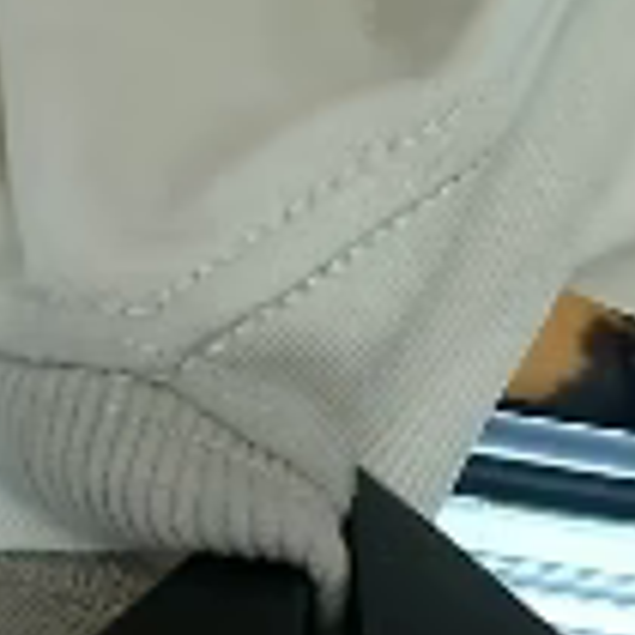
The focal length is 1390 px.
Input: Tell me the distance from the viewpoint to the spot at pixel <541, 456>. (Unit: centimetres) Reply in plain English.
Output: Maybe 36.1 cm.
Input: i need the depth for the spot at pixel <577, 414>
(Unit: centimetres) Reply in plain English.
Output: Looks like 35.7 cm.
Input: Find the depth of the spot at pixel <541, 535>. (Unit: centimetres) Reply in plain English.
Output: It's about 36.6 cm away.
Input: How far are the spot at pixel <631, 607> and the spot at pixel <541, 432> from each other in centimetres? Reply in plain English.
Output: Around 5.5 cm, point to point.
